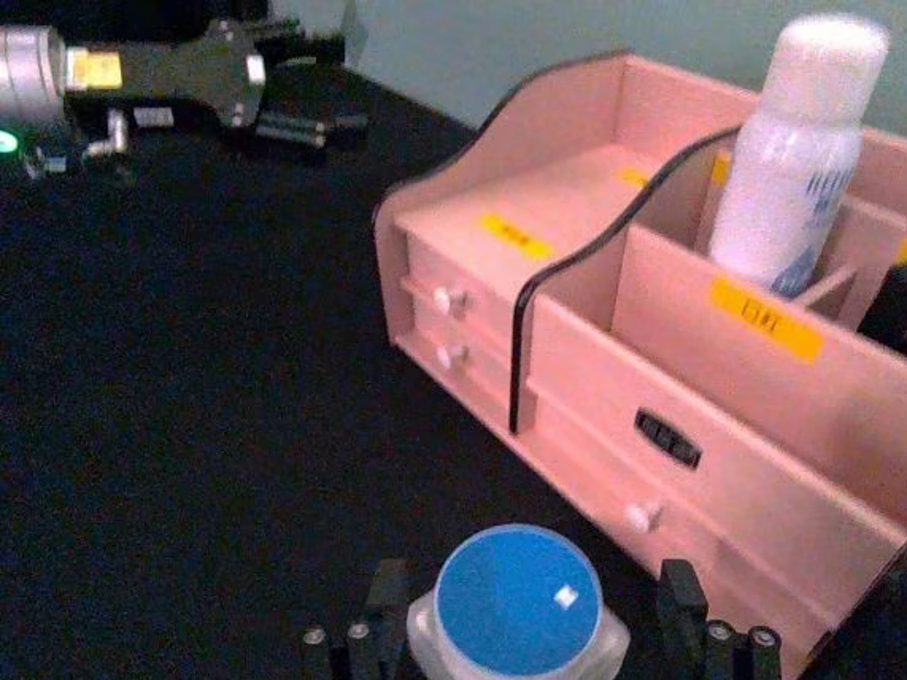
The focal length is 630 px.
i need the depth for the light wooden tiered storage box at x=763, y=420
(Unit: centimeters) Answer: 26.8 cm
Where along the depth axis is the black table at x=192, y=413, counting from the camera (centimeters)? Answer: 33.6 cm
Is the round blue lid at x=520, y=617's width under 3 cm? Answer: nope
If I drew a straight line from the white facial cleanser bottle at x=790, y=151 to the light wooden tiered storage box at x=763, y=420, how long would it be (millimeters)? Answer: 109 mm
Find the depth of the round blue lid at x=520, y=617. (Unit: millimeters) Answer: 197 mm
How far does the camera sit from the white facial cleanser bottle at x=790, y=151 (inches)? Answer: 8.7 in
